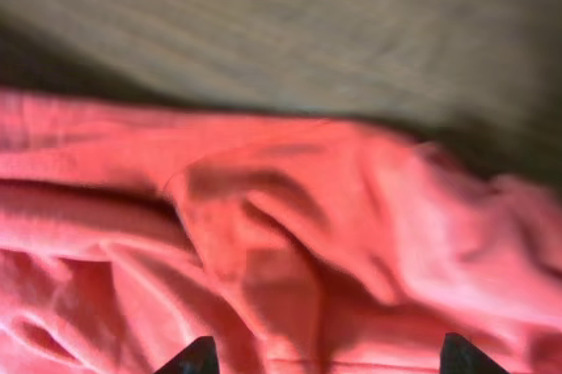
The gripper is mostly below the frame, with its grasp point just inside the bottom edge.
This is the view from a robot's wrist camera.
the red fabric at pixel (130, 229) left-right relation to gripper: left
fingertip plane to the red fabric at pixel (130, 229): 4 in
